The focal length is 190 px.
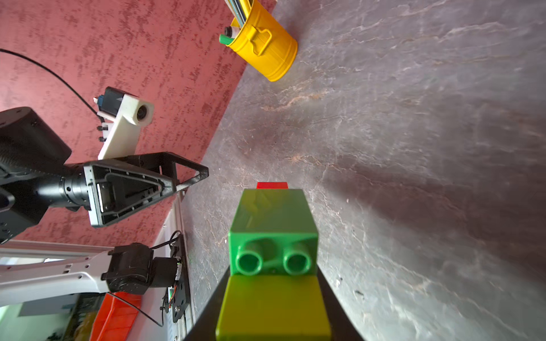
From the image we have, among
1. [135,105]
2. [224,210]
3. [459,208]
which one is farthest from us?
[224,210]

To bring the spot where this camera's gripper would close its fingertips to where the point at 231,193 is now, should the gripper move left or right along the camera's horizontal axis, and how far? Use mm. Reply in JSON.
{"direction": "left", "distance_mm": 88}

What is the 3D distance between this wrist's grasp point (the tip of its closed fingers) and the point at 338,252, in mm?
138

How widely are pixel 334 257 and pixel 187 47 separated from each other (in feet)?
2.098

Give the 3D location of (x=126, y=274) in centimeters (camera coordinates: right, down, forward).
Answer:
(-29.3, 20.5, 39.2)

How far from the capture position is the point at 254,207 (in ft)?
0.273

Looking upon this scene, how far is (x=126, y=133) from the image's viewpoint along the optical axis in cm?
25.0

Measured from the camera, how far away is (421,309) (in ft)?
0.481

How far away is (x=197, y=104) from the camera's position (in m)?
0.643

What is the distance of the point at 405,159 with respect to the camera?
185 millimetres

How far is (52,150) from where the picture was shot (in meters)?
0.231

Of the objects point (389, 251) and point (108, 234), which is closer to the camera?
point (389, 251)

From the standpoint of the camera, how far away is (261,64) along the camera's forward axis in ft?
1.261

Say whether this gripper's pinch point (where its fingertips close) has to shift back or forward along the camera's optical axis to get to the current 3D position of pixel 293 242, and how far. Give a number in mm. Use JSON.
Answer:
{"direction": "back", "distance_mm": 28}

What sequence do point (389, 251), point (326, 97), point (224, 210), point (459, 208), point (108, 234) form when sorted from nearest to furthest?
1. point (459, 208)
2. point (389, 251)
3. point (326, 97)
4. point (224, 210)
5. point (108, 234)

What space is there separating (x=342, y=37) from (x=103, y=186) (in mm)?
368

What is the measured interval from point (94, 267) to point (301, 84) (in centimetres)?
52.2

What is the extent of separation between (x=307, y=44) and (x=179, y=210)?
2.000 feet

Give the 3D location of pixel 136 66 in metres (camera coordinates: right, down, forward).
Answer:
(-0.373, -0.259, 0.533)

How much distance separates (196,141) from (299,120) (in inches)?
18.98

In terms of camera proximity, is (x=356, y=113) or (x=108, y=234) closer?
(x=356, y=113)

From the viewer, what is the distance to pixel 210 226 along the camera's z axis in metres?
0.452

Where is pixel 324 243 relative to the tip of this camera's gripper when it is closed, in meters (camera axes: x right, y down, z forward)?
(0.062, 0.032, 0.128)

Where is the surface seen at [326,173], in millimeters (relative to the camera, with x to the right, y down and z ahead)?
(73, 8, 249)

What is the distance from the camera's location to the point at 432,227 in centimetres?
15.6

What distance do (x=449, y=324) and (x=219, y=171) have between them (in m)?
0.459

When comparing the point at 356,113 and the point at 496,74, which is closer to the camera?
the point at 496,74
